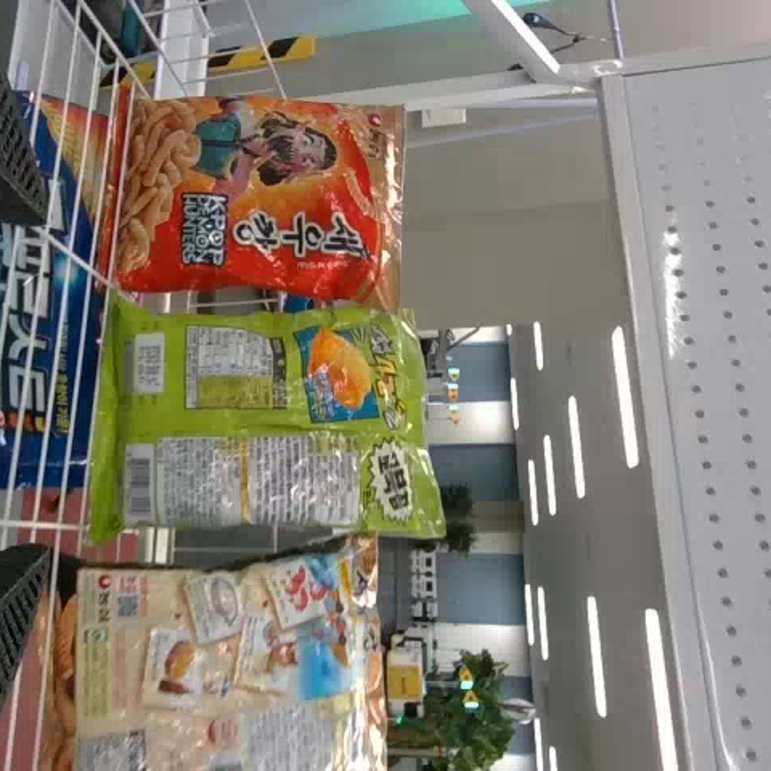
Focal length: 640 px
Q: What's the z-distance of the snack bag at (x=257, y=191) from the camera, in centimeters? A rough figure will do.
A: 44 centimeters
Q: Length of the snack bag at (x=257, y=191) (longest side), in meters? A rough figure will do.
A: 0.20 meters
